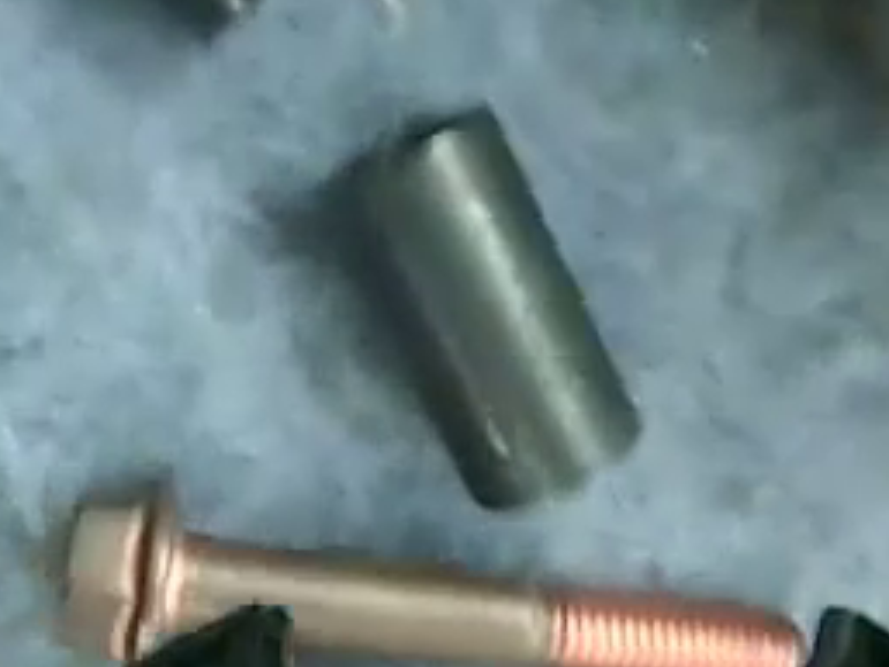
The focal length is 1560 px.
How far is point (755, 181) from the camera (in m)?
0.153
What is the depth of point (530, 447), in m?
0.142
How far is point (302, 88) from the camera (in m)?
0.148
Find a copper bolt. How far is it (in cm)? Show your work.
Location: (150, 582)
Edges: (66, 571), (764, 610)
Span in the image = √((764 - 66)² + (610 - 571)²) = 699 px
Physical span ≈ 7.1 cm
Distance from the camera = focal length · physical span / span in the image = 1560 · 7.1 / 699 = 15.8 cm
